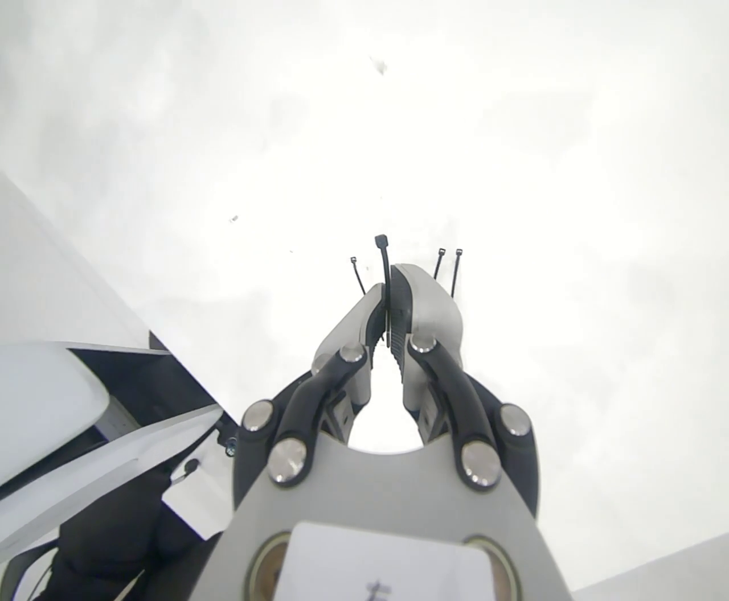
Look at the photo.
[request] What is the distance between the camera and the point at x=520, y=13, in centimetres?
[reply] 18.6 centimetres.
[request] Which lies at a shorter distance from the camera: the point at x=512, y=407 or the point at x=196, y=48?
[reply] The point at x=512, y=407.
[request] How far back from the lens is the point at x=600, y=362, in centimetres?
[reply] 21.2 centimetres.
[request] Please report the distance between the lens and the point at x=313, y=208. Answer in centimetres.
[reply] 25.3 centimetres.
[request] Guess how far the point at x=666, y=74 is from the lens. Answer in centimetres.
[reply] 17.1 centimetres.
[request] The point at x=179, y=397 is how far from the camera, in centimetres?
[reply] 59.9 centimetres.
[request] how far between the point at x=600, y=362 and the point at x=520, y=13
Answer in centimetres.
[reply] 27.8 centimetres.
